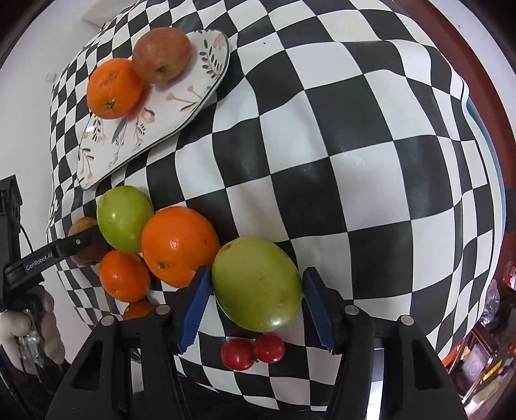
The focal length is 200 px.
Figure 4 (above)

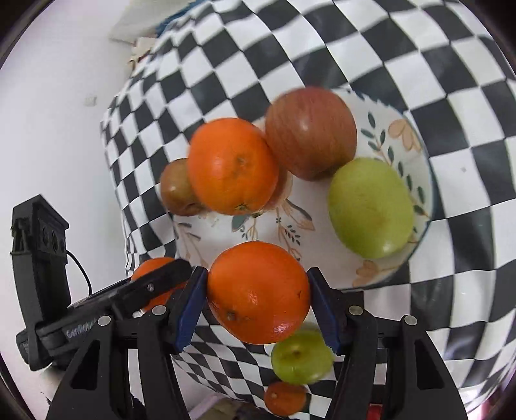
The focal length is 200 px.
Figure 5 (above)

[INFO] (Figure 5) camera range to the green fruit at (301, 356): 5 inches
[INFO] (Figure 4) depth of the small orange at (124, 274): 6 inches
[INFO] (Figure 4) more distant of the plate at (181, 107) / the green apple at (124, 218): the plate
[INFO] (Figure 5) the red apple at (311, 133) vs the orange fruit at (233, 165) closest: the red apple
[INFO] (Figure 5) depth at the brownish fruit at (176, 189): 7 inches
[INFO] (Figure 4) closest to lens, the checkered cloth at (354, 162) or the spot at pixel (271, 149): the checkered cloth at (354, 162)
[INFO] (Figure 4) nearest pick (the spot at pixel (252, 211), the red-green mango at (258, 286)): the red-green mango at (258, 286)
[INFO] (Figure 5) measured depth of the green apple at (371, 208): 4 inches
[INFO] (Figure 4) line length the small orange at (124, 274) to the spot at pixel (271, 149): 7 inches
